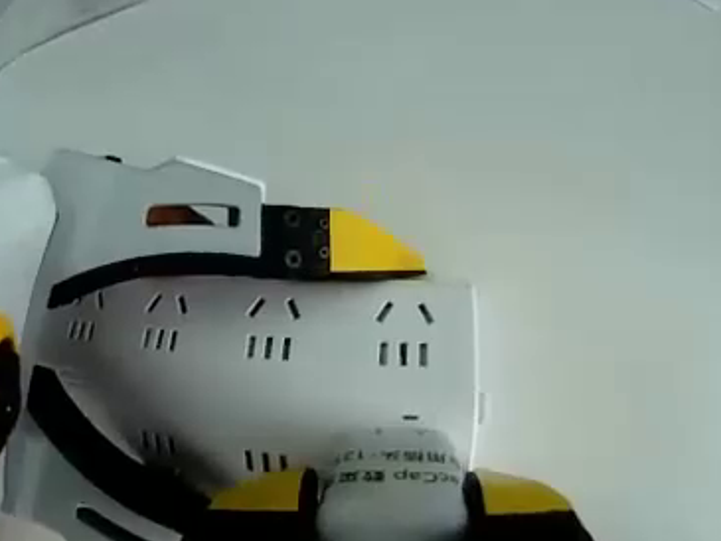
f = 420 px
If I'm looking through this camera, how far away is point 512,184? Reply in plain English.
From the lens, point 512,184 is about 0.166m away.
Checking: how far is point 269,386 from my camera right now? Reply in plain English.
Seen from the camera, point 269,386 lies at a depth of 0.132m.
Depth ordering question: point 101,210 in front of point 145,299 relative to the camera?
yep
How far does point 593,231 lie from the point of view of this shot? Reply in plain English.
The distance between the camera and point 593,231 comes out to 0.158m.
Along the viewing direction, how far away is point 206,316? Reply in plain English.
The distance from the camera to point 206,316 is 0.140m.
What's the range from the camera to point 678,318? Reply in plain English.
The camera depth at point 678,318 is 0.145m.
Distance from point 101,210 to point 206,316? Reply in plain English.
From point 206,316 to point 101,210 it is 0.060m.
